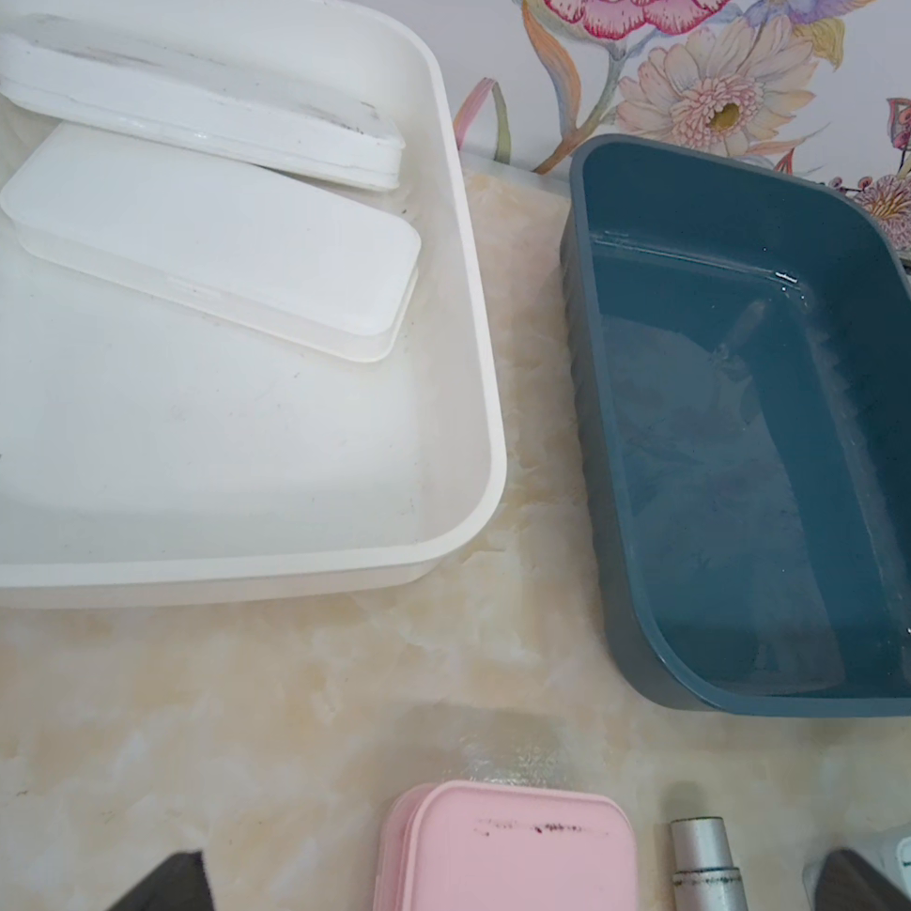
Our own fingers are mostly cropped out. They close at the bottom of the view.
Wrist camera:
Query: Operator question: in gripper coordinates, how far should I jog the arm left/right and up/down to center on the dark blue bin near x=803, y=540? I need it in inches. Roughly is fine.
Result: right 7 in, then down 4 in
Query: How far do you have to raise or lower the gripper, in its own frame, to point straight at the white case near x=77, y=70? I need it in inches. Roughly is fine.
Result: up 5 in
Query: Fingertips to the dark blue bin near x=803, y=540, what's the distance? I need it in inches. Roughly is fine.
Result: approx. 14 in
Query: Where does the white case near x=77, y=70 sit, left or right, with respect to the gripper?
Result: left
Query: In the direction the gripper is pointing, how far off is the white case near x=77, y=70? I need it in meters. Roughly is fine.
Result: approx. 0.31 m
